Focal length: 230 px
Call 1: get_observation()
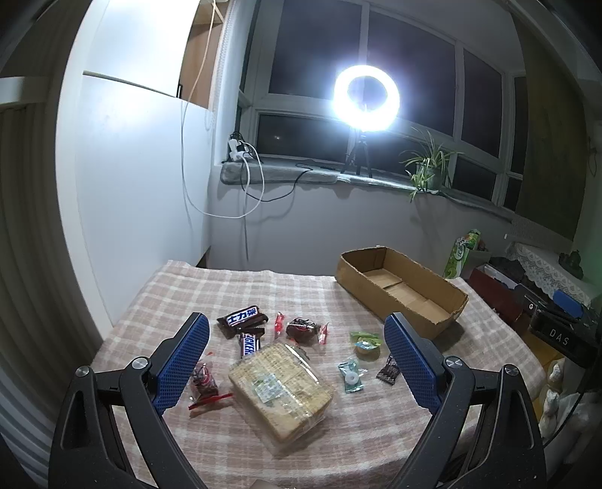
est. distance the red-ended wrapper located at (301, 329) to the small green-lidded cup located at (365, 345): 0.096 m
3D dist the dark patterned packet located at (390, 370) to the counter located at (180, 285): 0.398 m
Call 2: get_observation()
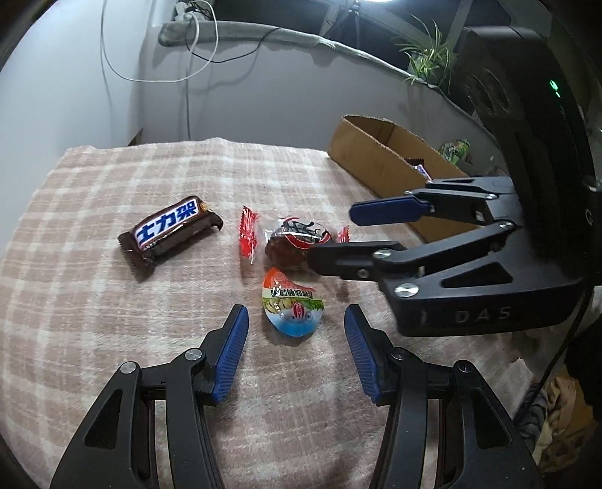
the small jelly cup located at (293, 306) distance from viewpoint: 0.127 m
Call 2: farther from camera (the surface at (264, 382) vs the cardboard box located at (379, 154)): the cardboard box located at (379, 154)
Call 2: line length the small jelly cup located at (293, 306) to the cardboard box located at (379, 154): 0.197 m
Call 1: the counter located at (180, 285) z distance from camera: 0.414 m
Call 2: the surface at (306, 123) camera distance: 0.636 m
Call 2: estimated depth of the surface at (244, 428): 0.090 m
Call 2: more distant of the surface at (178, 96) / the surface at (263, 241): the surface at (178, 96)
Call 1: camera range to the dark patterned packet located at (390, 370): 0.275 m
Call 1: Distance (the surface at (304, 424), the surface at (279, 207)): 0.746 m
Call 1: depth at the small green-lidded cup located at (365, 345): 0.310 m
